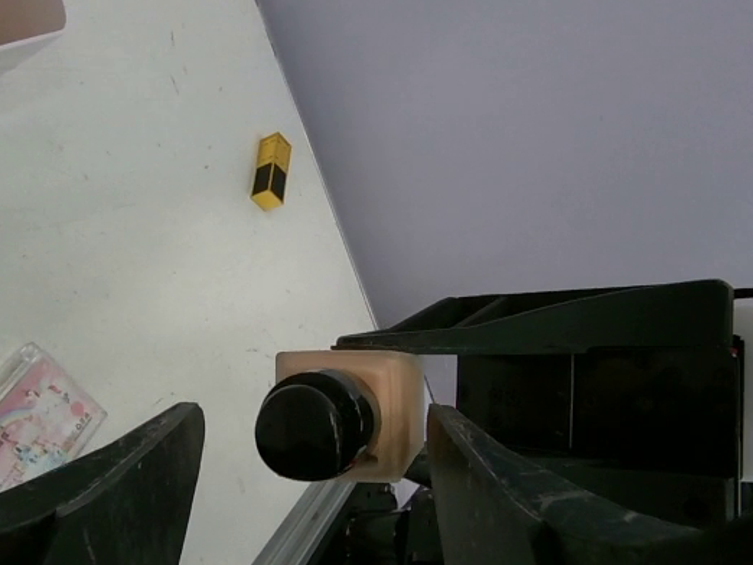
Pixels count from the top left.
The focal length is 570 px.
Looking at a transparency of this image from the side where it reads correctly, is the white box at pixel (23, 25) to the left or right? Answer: left
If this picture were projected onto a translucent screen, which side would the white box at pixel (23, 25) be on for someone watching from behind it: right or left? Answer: right
